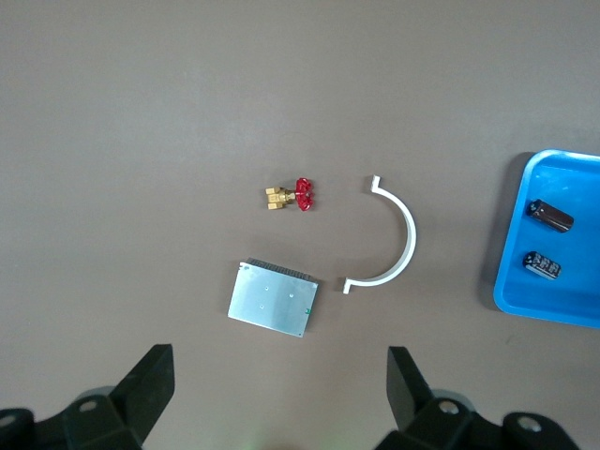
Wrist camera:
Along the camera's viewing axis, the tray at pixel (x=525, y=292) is 603 millimeters out.
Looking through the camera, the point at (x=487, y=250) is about 599 millimeters away.
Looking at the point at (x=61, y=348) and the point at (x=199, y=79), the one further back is the point at (x=61, y=348).
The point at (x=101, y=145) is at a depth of 607 millimeters.
